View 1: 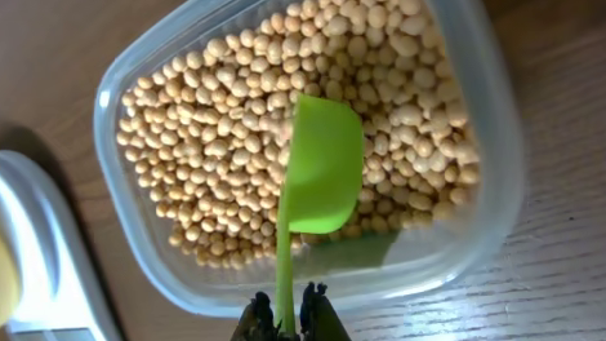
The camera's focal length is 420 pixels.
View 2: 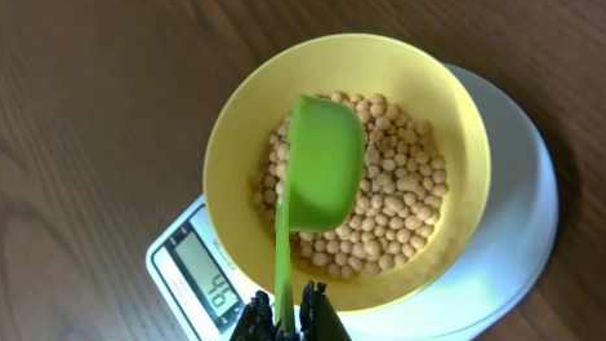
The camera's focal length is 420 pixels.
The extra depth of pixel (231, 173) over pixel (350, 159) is 3 inches.
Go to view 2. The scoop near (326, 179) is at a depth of 5 inches.
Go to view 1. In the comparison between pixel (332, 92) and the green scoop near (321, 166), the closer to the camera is the green scoop near (321, 166).
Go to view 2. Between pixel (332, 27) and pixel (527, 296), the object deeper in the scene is pixel (332, 27).
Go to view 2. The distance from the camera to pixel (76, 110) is 13 inches.
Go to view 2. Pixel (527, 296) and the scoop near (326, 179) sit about 6 inches from each other.
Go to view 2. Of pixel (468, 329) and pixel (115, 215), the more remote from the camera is pixel (115, 215).
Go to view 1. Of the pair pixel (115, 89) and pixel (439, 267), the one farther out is pixel (115, 89).
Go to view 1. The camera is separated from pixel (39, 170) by 13 inches.
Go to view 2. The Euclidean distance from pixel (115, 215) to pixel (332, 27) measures 8 inches.
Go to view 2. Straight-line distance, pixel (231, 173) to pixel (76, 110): 8 inches.
